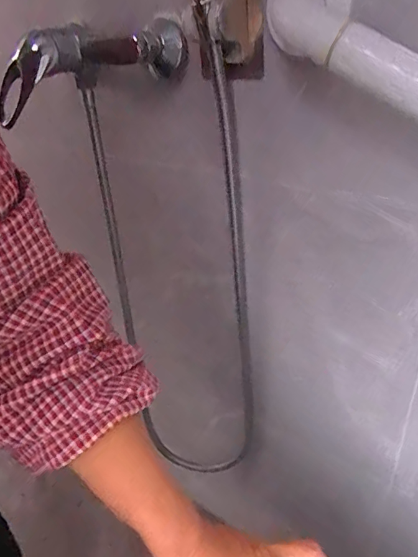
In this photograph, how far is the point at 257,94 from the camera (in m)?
0.410

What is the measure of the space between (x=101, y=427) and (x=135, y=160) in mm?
389

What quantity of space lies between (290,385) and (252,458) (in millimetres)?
223

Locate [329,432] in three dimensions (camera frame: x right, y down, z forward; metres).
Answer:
(0.169, 0.215, 0.598)

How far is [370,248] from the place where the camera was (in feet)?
1.416

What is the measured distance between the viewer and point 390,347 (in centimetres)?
46.7

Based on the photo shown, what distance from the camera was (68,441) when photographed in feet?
0.918

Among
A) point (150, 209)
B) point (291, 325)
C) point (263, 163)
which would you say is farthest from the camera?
point (150, 209)

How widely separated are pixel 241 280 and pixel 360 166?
208 millimetres

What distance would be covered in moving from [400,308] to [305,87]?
23.7 centimetres

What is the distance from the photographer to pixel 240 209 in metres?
0.493

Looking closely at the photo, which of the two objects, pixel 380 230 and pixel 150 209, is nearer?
pixel 380 230

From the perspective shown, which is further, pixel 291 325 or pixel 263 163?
pixel 291 325

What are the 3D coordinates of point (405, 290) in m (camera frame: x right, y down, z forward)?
(0.196, 0.011, 0.428)

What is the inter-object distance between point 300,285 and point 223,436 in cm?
37.7

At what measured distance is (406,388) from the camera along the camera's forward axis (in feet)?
1.575

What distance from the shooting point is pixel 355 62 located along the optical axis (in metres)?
0.294

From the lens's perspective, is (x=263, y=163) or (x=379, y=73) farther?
(x=263, y=163)

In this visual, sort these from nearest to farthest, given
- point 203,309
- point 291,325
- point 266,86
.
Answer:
point 266,86 → point 291,325 → point 203,309

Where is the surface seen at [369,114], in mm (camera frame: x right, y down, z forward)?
(120, -123, 321)

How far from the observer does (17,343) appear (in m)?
0.286

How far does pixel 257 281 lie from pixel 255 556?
0.313m

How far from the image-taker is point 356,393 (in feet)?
1.736
